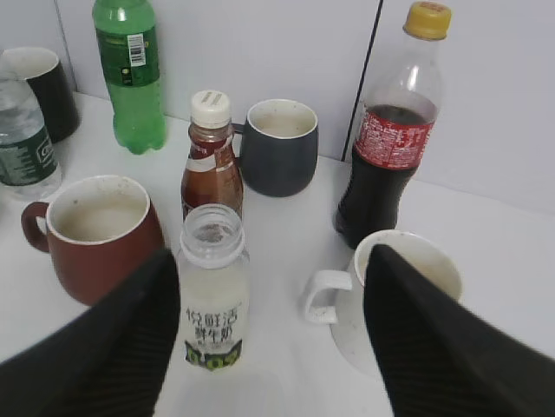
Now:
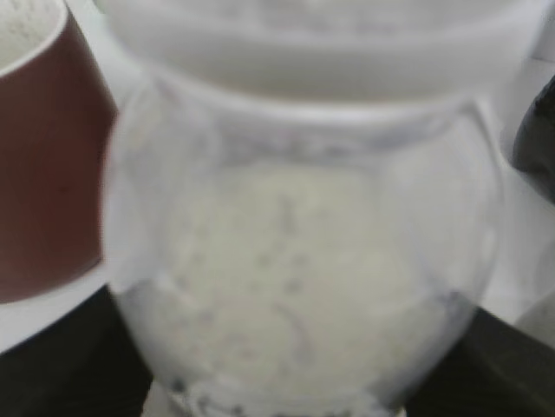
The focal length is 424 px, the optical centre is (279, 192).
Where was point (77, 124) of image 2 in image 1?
[153, 234]
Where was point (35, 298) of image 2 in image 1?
hidden
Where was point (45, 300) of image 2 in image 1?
hidden
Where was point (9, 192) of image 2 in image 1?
[133, 261]
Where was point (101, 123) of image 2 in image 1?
[158, 231]
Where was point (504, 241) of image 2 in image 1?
[325, 264]
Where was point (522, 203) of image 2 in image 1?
[336, 247]
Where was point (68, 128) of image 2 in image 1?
[151, 236]
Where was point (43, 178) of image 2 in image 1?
[143, 255]
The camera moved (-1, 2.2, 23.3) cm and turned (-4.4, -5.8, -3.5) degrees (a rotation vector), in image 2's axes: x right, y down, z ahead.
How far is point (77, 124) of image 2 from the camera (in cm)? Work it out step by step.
In image 1: (153, 234)
Lens distortion: small
With the camera's turn undone = (153, 234) rotated by (4.4, 5.8, 3.5) degrees = (198, 194)
Parallax in x = 198 - 77 = 121 px
Pixels from centre = 198 - 279 = -81 px
Depth = (focal length × move right - pixels from centre × move ahead) / parallax = (424 × (-1) - (-81) × 23.3) / 121 = (-424 - (-1887.3)) / 121 = 1463.3 / 121 = 12.1 cm
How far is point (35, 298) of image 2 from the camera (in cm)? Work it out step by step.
In image 1: hidden, so can't triangulate
Estimated depth ≈ 14.9 cm
